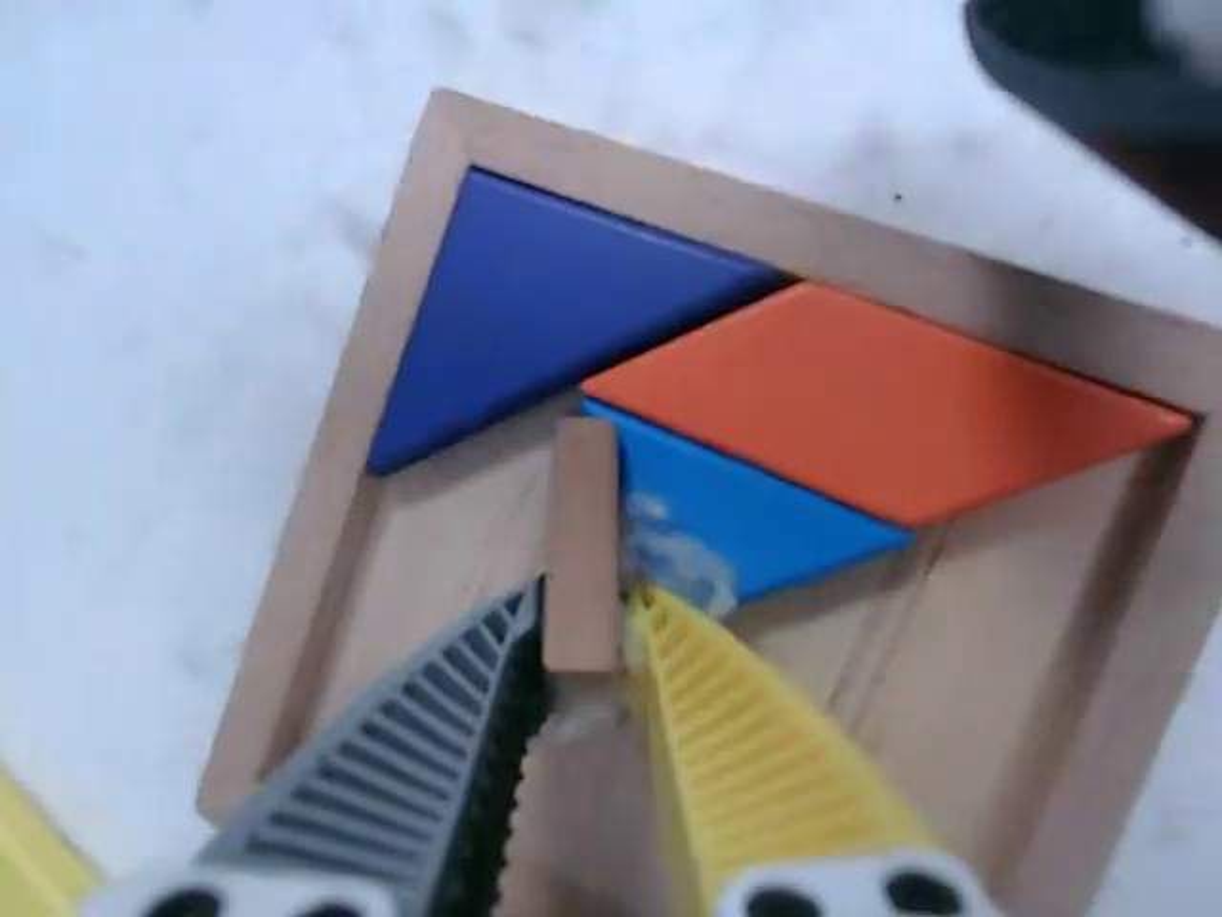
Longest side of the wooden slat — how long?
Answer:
1.3 inches
